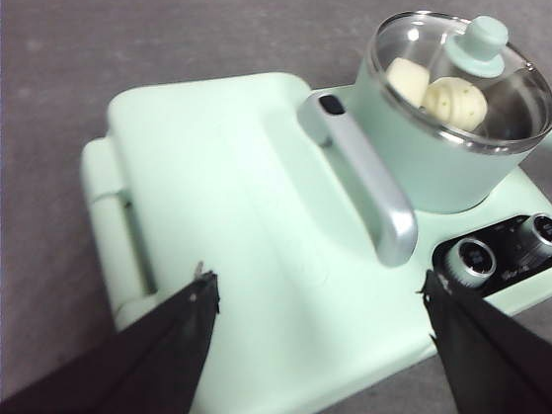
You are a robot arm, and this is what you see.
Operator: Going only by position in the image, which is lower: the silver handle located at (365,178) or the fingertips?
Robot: the fingertips
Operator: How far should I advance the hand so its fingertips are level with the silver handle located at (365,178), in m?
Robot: 0.168 m
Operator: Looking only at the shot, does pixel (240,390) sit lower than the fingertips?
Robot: yes
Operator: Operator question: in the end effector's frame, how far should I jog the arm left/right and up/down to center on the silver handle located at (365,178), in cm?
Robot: right by 2.7 cm, down by 3.2 cm
